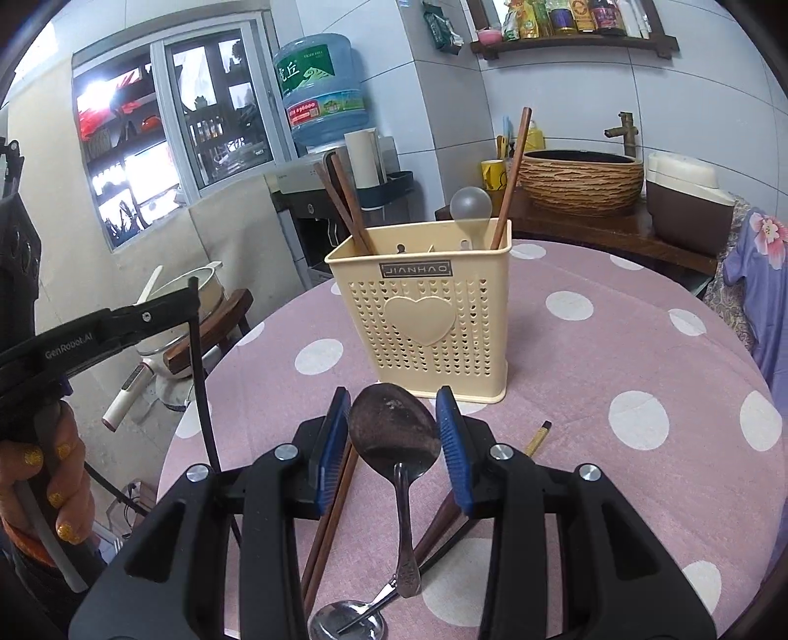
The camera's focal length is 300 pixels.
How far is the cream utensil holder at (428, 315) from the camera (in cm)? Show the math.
Actual size: about 13.1 cm
Edges: (348, 311), (507, 312)
Size in the image = sqrt((507 - 348)^2 + (312 - 311)^2) = 159 px
Depth = focal length * actual size / size in the image = 300 * 13.1 / 159 = 24.7 cm
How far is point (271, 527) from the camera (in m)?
0.049
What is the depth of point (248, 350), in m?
0.448
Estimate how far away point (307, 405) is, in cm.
32.4
